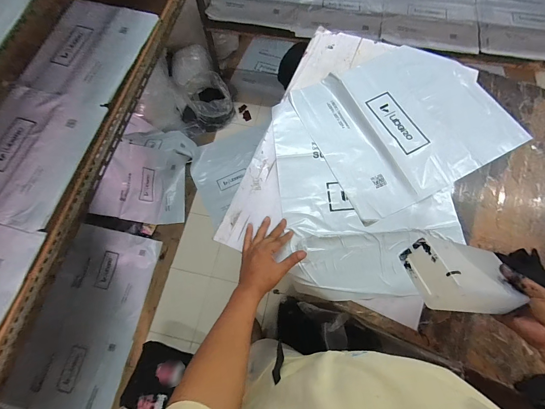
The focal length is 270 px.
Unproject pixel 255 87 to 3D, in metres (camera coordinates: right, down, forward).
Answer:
(-0.111, -0.778, 1.819)

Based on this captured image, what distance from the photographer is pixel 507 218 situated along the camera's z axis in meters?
0.63

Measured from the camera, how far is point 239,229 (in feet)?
2.07

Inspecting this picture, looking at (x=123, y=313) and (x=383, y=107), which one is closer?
(x=383, y=107)

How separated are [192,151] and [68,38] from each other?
73.5 cm

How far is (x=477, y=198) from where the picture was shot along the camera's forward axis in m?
0.65

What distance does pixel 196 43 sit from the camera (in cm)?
153.7

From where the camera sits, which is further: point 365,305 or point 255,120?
point 255,120

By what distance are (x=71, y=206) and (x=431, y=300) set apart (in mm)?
912

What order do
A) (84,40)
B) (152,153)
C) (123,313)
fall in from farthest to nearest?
(152,153) > (123,313) > (84,40)

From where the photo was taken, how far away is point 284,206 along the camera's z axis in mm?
644

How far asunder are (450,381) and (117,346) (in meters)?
1.43

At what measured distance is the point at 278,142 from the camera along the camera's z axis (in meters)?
0.69

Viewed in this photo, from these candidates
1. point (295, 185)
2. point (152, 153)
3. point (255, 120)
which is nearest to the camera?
point (295, 185)

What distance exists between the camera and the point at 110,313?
4.391 ft

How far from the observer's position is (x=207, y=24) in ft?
4.54

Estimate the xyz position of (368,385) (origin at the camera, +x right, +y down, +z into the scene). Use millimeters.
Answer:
(104, 196, 298)

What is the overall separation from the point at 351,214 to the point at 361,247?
0.254 feet

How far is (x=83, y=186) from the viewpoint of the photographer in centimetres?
82.8

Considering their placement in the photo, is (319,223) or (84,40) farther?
(84,40)

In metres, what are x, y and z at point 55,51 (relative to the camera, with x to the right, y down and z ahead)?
(-0.745, -0.523, 0.941)

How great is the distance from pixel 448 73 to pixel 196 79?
129.6cm

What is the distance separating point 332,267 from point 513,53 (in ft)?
4.49
